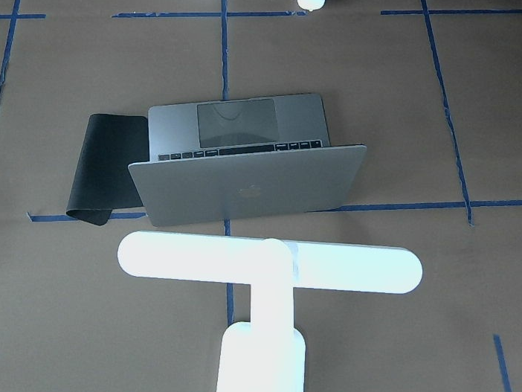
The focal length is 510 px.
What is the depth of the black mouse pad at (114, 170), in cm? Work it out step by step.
Edge pixels: (100, 226), (128, 114)
Physical size ≈ 19.9 cm
Size in the image = √((128 - 100)² + (226 - 114)²) = 115 px
Distance from the camera = focal length × physical size / size in the image = 510 × 19.9 / 115 = 88.3 cm
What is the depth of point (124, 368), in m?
0.734
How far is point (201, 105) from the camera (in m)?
0.906
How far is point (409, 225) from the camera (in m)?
0.841
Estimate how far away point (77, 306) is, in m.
0.766
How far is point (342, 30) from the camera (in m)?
0.999
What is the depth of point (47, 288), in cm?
77.7
